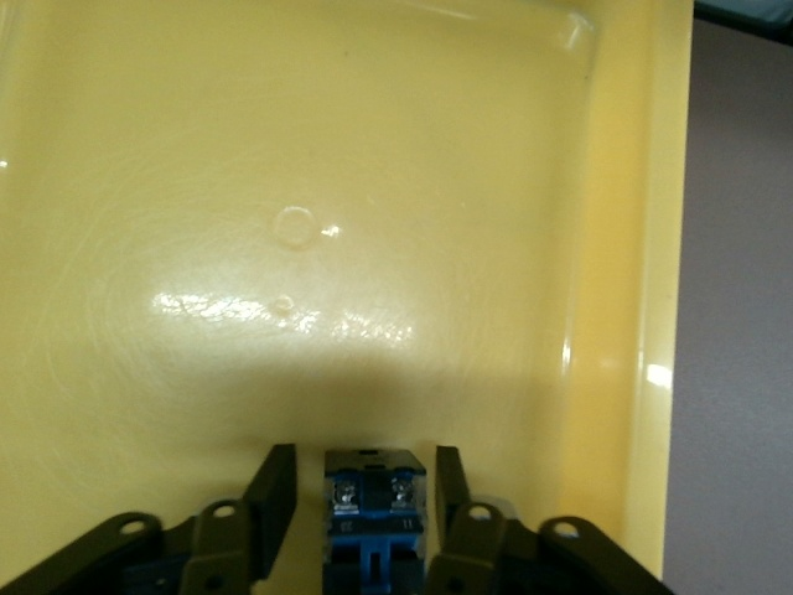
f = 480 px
[request] Which direction along each gripper axis, and how far, to get the fingertips on the yellow tray located at (315, 223)?
[reply] 0.02 metres to the left, then 0.09 metres up, then 0.02 metres forward
